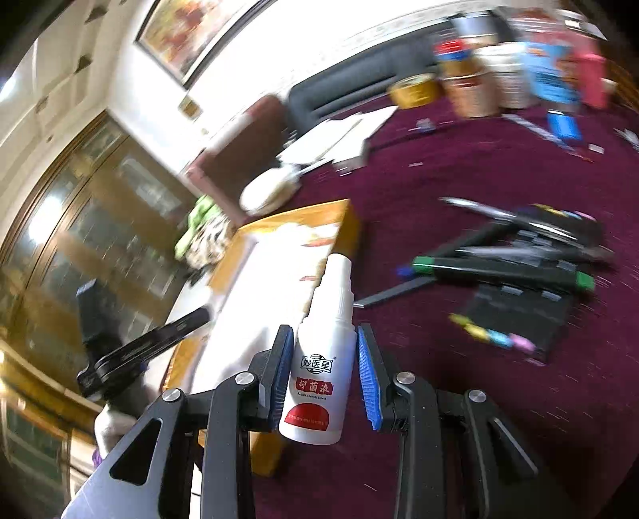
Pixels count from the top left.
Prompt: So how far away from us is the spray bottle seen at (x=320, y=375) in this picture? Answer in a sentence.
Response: I'd say 10.0cm.

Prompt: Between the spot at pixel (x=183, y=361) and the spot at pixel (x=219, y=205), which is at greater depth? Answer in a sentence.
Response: The spot at pixel (x=219, y=205) sits farther back.

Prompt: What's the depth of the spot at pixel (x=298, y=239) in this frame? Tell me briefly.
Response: Estimated at 33.0cm.

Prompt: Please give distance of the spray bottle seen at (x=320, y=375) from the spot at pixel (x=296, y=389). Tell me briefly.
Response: Close to 1.2cm.

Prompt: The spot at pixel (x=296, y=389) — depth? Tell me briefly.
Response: Somewhere near 9.9cm.

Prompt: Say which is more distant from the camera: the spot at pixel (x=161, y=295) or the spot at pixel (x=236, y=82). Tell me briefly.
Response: The spot at pixel (x=161, y=295).

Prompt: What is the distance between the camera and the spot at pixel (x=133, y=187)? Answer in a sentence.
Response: I'd say 236.0cm.

